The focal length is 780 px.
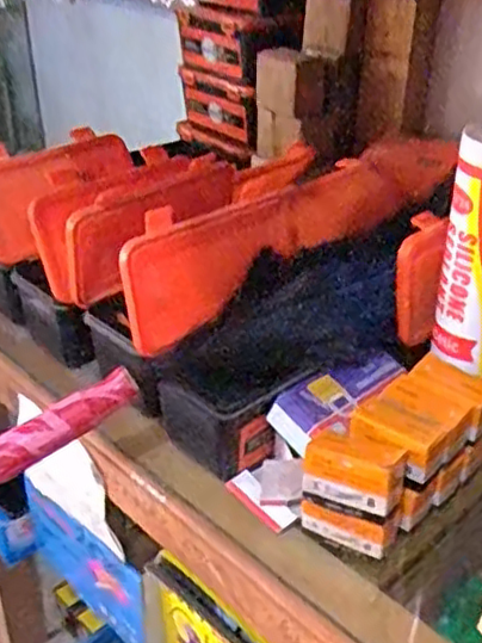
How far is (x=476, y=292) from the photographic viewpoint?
46.4 centimetres

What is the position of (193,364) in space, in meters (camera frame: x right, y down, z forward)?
(-0.031, 0.028, 0.513)

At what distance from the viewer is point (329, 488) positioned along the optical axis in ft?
1.413

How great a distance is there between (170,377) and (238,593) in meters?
0.144

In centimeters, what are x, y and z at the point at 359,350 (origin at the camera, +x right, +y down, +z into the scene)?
(8.1, 2.0, 52.8)

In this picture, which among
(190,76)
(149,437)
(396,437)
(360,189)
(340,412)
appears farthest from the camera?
(190,76)

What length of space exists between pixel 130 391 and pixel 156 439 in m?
0.080

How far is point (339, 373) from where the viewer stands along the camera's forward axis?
50.9 centimetres

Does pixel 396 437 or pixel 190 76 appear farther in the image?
pixel 190 76

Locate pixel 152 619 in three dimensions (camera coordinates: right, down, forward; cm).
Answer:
(-7.6, 25.6, 67.5)

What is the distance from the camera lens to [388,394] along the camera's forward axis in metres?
0.470

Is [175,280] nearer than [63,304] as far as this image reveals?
Yes

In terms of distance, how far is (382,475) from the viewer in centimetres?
41.6

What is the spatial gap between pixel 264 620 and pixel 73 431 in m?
0.152

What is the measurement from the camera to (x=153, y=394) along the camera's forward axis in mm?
526

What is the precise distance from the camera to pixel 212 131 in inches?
34.66

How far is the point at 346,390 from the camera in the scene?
502mm

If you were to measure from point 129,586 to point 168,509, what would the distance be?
21.6 centimetres

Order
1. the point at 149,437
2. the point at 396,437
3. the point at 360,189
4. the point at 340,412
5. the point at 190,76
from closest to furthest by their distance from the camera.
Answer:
the point at 396,437, the point at 340,412, the point at 149,437, the point at 360,189, the point at 190,76

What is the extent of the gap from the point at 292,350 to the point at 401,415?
0.096m

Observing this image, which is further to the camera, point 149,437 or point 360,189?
point 360,189

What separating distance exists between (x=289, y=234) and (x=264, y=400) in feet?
0.484

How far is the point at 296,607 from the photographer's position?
1.396ft
